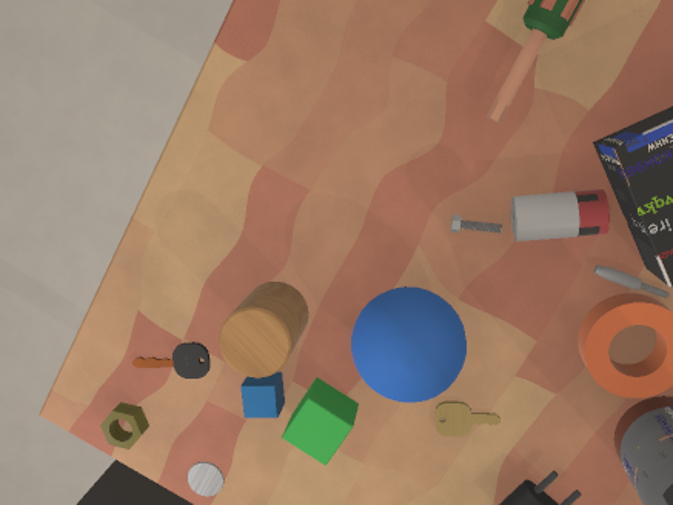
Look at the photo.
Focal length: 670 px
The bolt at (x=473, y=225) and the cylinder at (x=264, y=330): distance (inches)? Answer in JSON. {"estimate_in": 5.4}
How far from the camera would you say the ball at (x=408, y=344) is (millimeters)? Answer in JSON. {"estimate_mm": 358}
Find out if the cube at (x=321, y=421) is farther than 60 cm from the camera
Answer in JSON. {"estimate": false}
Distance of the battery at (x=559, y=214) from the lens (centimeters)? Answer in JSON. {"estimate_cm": 37.0}
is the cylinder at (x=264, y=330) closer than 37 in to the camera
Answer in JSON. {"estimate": true}
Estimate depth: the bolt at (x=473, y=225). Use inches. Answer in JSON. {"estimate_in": 15.6}
